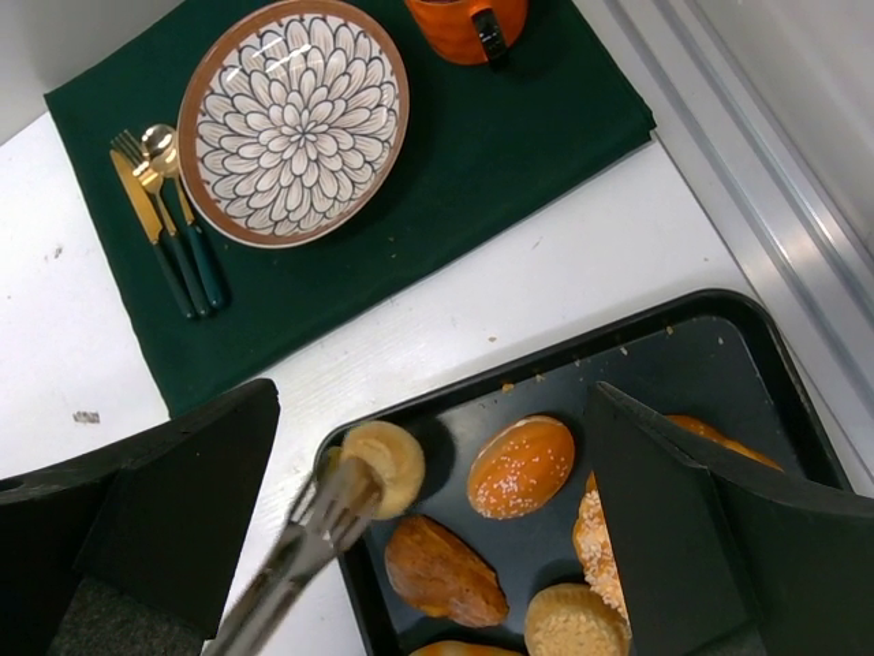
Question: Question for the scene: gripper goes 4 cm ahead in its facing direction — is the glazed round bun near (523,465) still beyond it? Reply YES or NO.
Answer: YES

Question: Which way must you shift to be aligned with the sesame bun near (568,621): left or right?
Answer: right

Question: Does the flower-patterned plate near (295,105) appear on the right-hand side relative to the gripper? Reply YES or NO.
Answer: NO

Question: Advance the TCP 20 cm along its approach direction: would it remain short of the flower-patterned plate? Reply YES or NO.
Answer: YES

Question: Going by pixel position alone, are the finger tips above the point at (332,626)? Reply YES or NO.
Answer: YES

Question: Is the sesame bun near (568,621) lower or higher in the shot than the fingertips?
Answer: lower

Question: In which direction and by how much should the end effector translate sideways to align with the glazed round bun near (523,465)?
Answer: right: 5.4 cm

